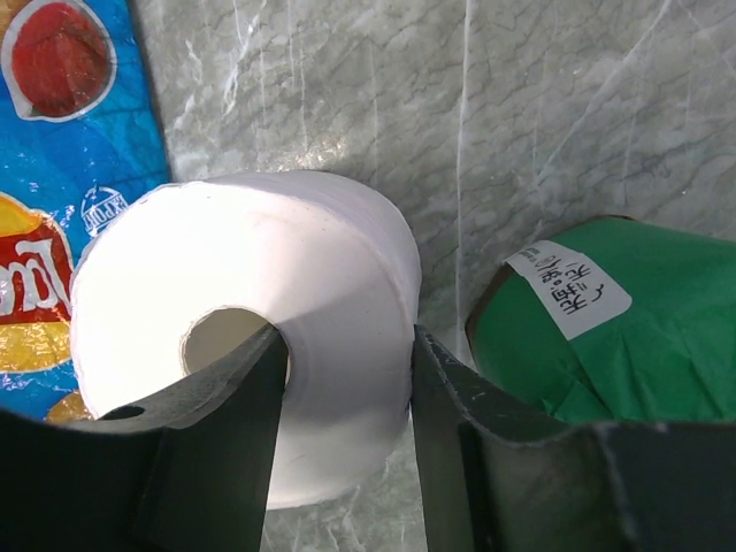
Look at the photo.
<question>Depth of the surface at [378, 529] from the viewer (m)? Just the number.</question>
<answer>0.271</answer>
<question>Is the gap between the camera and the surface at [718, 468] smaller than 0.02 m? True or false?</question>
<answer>False.</answer>
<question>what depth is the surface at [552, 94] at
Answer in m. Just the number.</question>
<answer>0.199</answer>
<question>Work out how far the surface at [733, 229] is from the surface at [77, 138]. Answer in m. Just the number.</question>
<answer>0.305</answer>
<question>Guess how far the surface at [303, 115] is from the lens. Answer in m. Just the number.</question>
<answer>0.214</answer>
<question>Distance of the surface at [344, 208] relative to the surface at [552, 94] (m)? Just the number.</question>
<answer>0.127</answer>
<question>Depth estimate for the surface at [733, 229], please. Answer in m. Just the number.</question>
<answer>0.205</answer>
